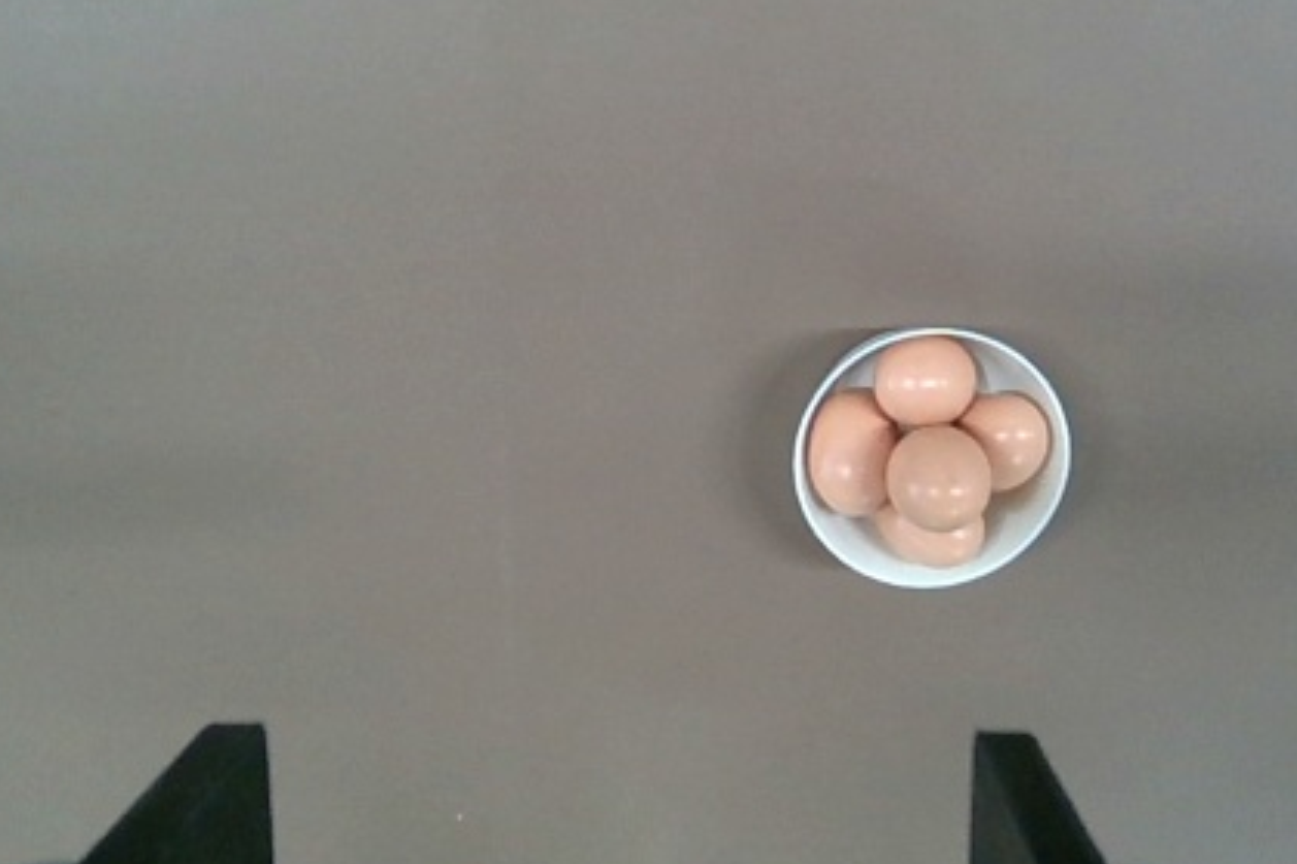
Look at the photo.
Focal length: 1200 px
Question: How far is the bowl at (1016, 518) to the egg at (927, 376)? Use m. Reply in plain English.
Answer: Between the bowl at (1016, 518) and the egg at (927, 376), the distance is 0.08 m.

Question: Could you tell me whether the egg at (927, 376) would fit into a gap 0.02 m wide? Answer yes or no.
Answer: no

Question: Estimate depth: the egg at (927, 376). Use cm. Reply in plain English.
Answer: Along the camera's viewing axis, the egg at (927, 376) is 50 cm out.

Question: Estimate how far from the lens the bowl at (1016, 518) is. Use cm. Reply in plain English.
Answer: The bowl at (1016, 518) has a depth from the camera of 53 cm.

